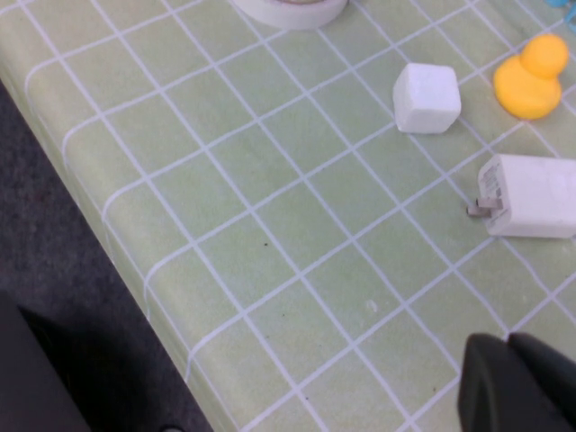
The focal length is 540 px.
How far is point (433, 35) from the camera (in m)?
0.396
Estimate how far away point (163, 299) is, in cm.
29.4
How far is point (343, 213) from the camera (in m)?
0.328
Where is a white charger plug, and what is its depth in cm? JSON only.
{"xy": [531, 195], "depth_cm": 32.1}
